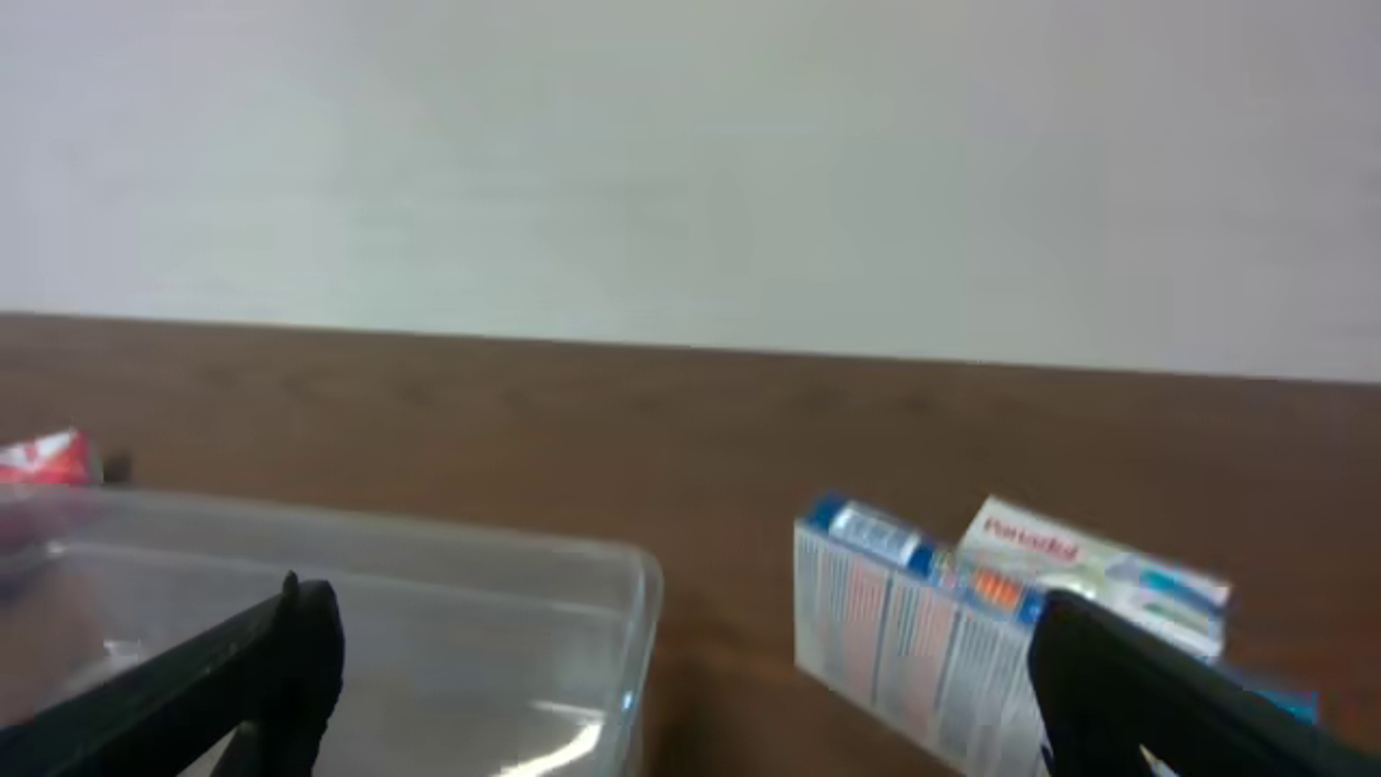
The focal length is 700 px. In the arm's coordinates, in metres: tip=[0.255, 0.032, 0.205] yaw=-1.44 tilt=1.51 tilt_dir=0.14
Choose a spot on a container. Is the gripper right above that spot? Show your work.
Container: at (501, 618)
Spot straight below the gripper: below the picture
Offset right in the picture ≈ -0.093 m
Offset up in the picture ≈ 0.159 m
Picture right, in the arm's axes = (cos(yaw), sin(yaw)) = (cos(-1.44), sin(-1.44)) = (0.130, -0.991)
Picture up, in the arm's axes = (-sin(yaw), cos(yaw)) = (0.991, 0.130)
Move = offset right · picture right + offset up · picture up = -0.093 · (0.130, -0.991) + 0.159 · (0.991, 0.130) = (0.145, 0.113) m
Goal = tip + move = (0.255, 0.032) + (0.145, 0.113) = (0.400, 0.145) m
Length of the move = √(0.145² + 0.113²) = 0.184 m
Lined up (within 0.02 m)? 0.184 ≥ 0.02, so no
